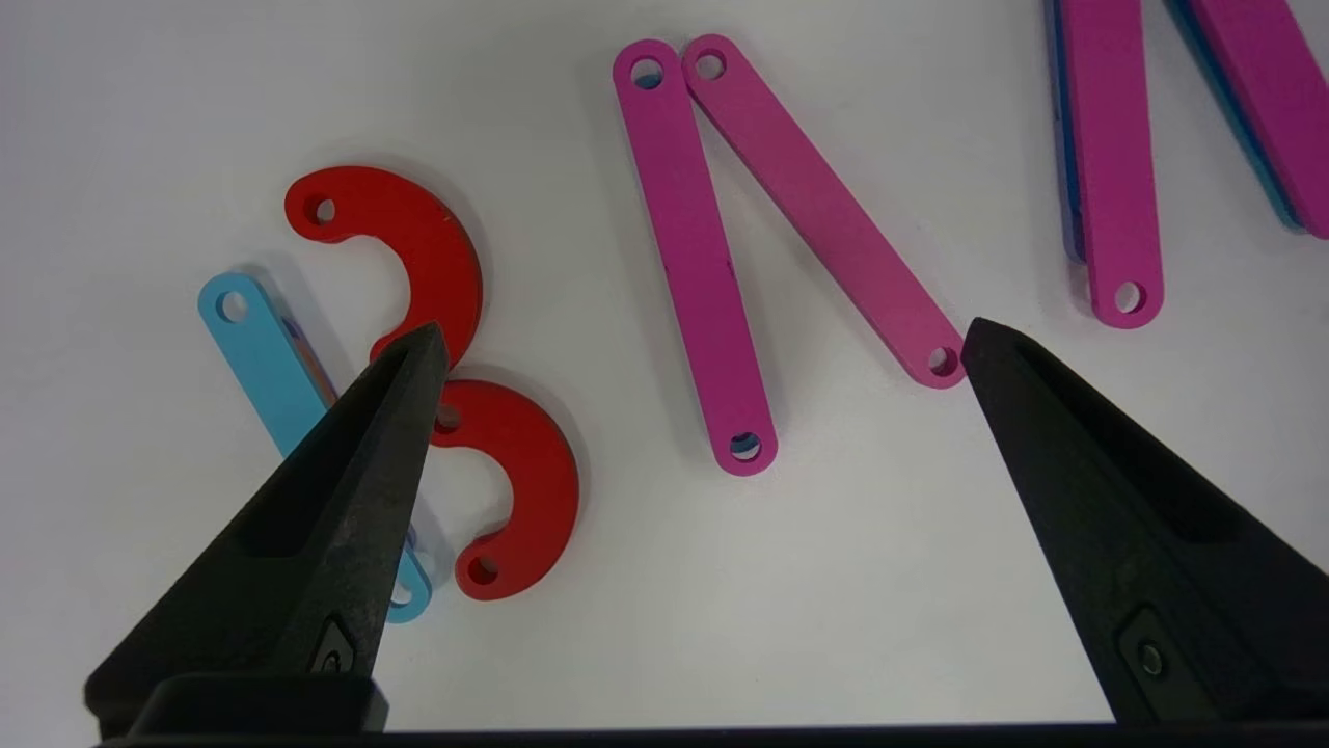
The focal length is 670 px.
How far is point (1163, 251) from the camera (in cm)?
20.4
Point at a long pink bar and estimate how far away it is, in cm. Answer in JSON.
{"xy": [810, 193], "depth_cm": 19.8}
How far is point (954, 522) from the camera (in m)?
0.22
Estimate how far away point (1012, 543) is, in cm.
21.7
